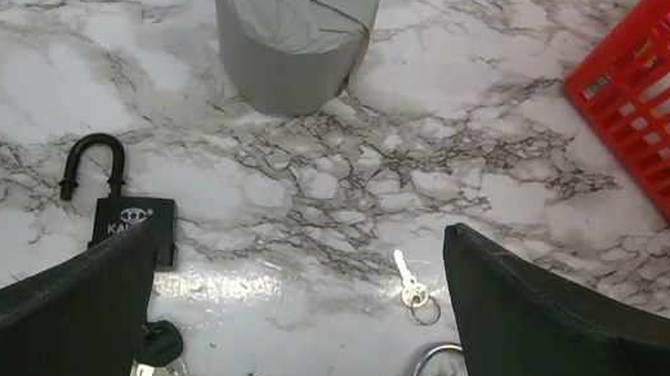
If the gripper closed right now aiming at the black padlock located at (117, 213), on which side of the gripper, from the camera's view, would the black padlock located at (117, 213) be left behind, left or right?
left
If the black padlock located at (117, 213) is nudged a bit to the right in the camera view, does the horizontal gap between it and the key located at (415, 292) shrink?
yes
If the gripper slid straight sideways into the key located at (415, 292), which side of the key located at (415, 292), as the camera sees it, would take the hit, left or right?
left
